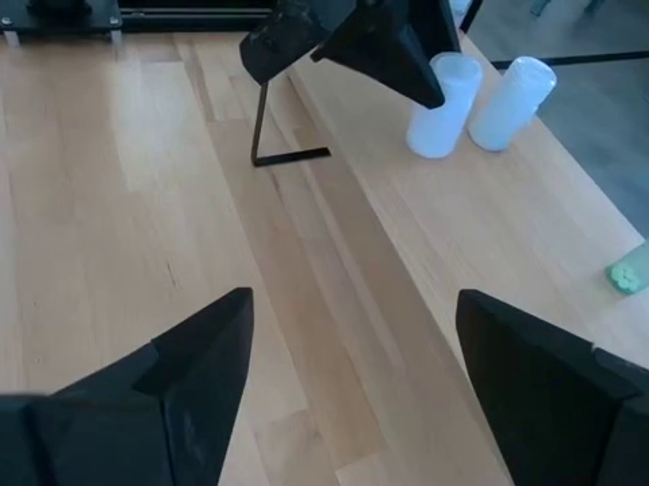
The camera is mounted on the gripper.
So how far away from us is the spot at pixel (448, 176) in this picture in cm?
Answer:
30.7cm
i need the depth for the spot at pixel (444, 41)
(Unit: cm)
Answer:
27.4cm
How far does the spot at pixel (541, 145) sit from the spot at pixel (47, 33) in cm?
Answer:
51.8cm
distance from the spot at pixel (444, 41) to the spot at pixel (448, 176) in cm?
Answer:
8.7cm
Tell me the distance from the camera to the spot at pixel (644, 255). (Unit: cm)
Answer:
27.1cm
